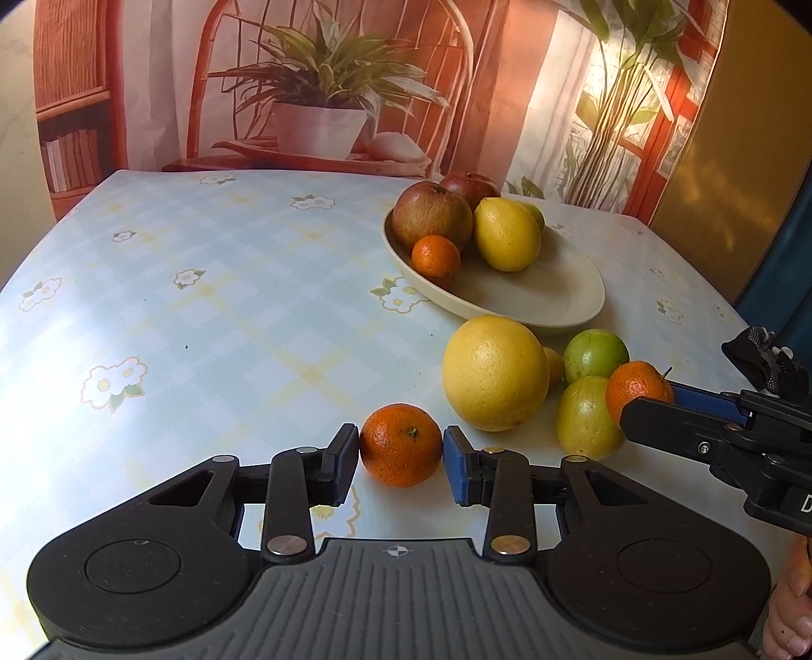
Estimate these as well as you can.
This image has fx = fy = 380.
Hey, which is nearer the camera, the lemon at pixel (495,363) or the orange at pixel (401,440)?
The orange
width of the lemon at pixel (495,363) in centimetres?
Around 5.3 cm
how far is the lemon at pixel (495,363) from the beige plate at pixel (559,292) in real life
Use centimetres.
Around 17.5 cm
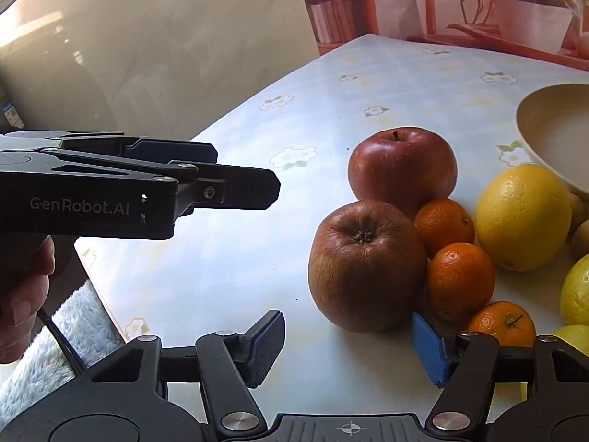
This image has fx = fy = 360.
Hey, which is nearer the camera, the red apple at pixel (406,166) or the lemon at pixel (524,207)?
The lemon
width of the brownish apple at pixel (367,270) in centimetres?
Around 5.6 cm
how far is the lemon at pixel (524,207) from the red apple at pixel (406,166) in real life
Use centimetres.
Around 7.0 cm
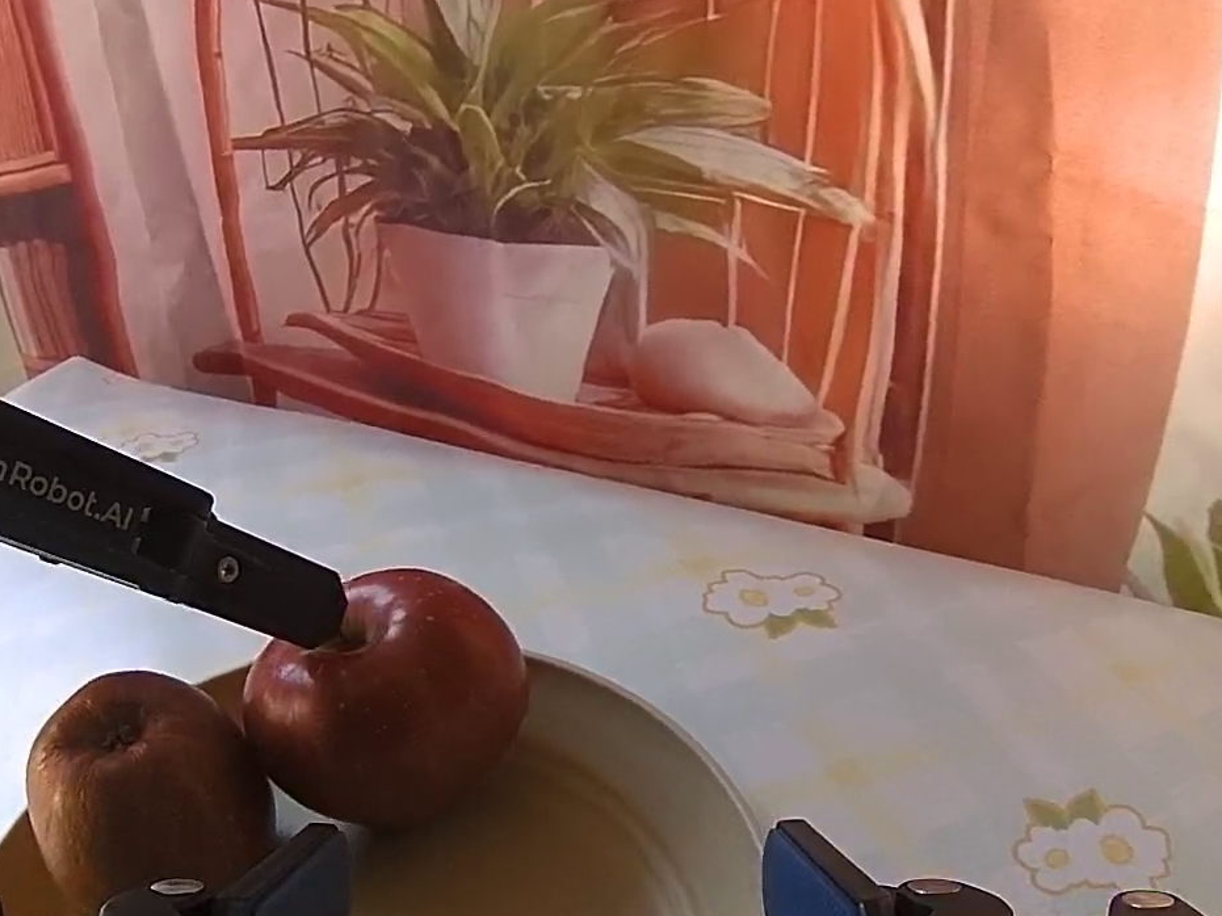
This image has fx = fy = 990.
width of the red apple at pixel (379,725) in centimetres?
Around 4.6 cm
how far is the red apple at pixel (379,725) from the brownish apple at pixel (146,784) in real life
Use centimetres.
Around 5.4 cm
